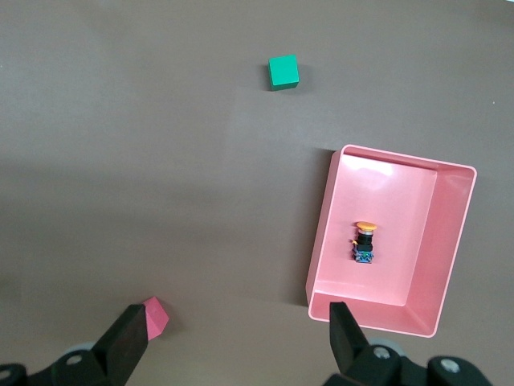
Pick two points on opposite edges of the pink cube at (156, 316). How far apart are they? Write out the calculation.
Actual size ≈ 8.2 cm
Edges: (154, 296), (159, 335)
Size in pixels = √((159 - 154)² + (335 - 296)²) = 39 px
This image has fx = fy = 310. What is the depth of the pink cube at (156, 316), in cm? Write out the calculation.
Distance from the camera = focal length × actual size / size in pixels = 310 × 8.2 / 39 = 65.2 cm
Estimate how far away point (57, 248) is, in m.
0.652
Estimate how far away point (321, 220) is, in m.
0.610
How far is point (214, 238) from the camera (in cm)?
65.0
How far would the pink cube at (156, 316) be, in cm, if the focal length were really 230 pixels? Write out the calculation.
Distance from the camera = focal length × actual size / size in pixels = 230 × 8.2 / 39 = 48.4 cm
